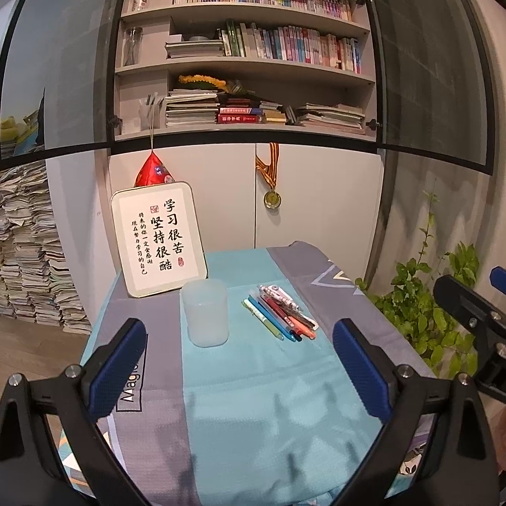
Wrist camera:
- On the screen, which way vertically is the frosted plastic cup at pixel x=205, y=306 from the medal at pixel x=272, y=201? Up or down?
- down
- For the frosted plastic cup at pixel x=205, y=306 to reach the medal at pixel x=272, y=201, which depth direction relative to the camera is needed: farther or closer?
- farther
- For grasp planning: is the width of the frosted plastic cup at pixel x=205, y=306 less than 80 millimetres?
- yep
